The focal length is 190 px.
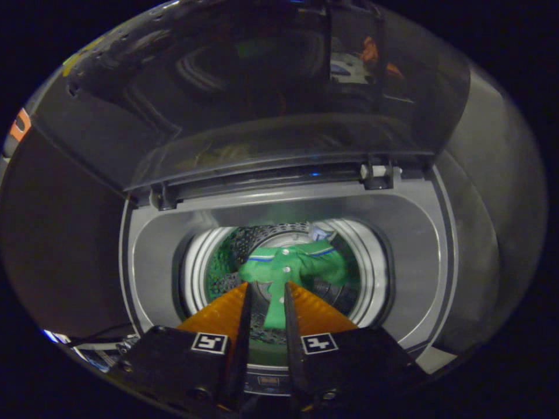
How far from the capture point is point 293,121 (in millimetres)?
114

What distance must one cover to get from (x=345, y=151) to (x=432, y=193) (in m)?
0.095

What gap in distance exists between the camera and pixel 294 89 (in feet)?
0.294

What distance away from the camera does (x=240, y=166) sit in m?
0.157

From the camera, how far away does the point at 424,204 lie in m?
0.128

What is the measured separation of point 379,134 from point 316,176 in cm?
7.1

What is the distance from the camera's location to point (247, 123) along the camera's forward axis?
11.3cm

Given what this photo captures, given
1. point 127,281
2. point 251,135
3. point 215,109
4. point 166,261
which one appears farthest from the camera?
point 166,261

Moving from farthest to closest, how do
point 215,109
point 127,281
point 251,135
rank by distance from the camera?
point 127,281 → point 251,135 → point 215,109

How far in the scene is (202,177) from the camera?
0.172 metres

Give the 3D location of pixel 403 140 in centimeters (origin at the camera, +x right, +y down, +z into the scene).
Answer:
(10.6, -6.7, 12.2)

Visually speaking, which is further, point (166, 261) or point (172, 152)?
point (166, 261)

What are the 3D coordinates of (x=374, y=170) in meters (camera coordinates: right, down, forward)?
(0.081, -0.038, 0.141)

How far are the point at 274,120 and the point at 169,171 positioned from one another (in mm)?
118

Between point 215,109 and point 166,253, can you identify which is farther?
point 166,253

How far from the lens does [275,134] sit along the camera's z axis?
4.94 inches

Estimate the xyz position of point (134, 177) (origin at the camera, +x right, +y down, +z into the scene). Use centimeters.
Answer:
(-16.2, -4.3, 16.1)

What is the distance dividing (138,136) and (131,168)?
59mm

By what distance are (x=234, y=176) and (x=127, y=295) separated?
22.3 cm

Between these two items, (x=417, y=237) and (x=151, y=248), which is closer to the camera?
(x=417, y=237)

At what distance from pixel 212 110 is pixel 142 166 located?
0.353ft

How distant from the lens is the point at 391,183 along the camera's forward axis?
139 mm

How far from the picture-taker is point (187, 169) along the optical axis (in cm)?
15.8
